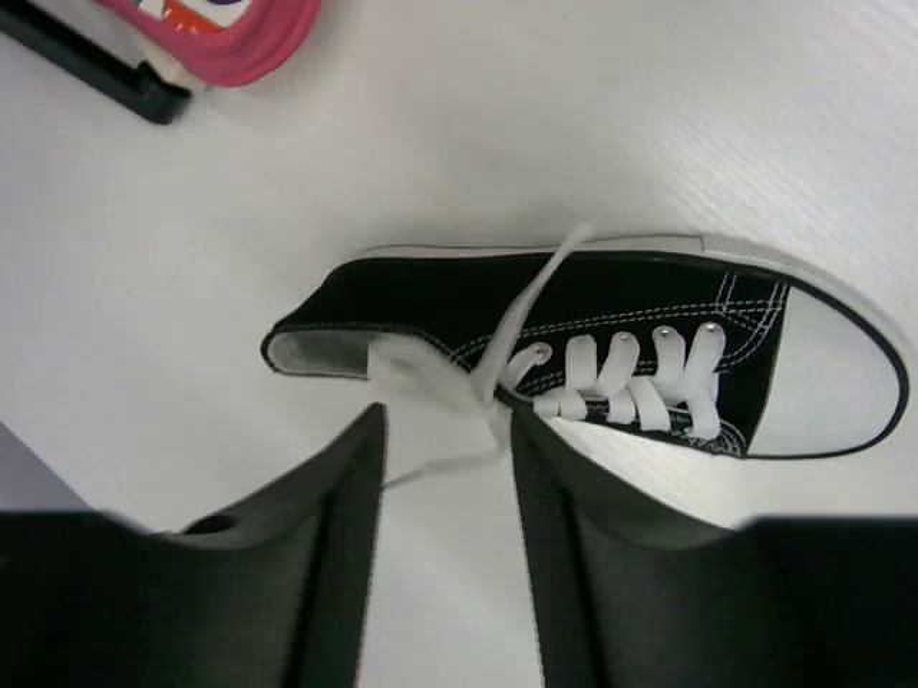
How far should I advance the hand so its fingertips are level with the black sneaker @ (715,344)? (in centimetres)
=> 5.4 centimetres.
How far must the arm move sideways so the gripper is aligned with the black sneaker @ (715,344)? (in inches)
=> Right: 3.9 inches.
